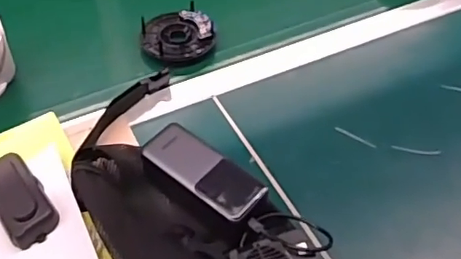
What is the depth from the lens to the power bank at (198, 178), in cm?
53.6
